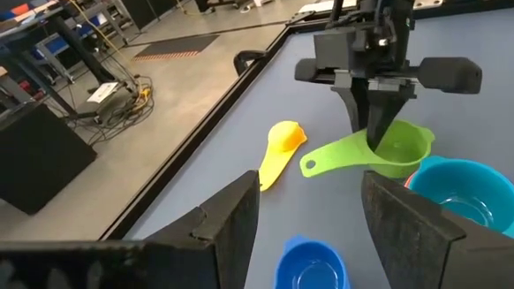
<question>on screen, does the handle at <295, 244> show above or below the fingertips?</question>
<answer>below</answer>
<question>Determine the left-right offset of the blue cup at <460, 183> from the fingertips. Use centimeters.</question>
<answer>right: 13.1 cm</answer>
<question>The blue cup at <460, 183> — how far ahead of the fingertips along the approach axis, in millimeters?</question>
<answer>about 105 mm</answer>
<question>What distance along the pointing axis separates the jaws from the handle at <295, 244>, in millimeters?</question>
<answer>about 107 mm</answer>
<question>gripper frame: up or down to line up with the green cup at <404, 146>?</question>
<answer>down</answer>
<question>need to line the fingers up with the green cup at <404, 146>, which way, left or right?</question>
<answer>right</answer>
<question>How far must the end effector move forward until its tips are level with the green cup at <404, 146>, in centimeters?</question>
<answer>about 19.0 cm</answer>
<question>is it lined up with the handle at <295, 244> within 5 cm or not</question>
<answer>no</answer>
